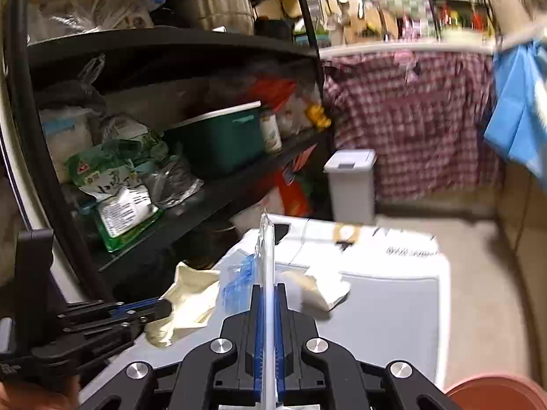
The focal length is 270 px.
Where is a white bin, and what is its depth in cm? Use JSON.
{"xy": [350, 168], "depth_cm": 99.2}
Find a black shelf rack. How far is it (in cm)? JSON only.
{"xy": [166, 53], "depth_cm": 48.2}
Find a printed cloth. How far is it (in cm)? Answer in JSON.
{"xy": [421, 108], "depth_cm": 92.7}
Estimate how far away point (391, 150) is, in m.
1.081
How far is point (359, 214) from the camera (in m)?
1.114
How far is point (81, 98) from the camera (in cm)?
36.9
